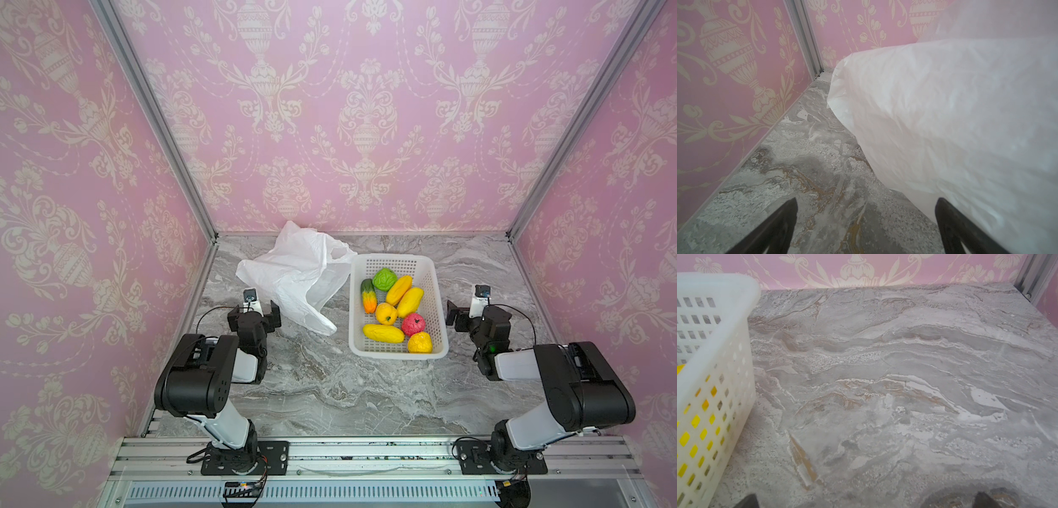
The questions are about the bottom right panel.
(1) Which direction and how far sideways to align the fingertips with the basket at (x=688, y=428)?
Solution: left: 9.6 centimeters
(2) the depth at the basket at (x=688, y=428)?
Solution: 11.9 centimeters
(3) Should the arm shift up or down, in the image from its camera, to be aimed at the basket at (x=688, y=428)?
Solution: up
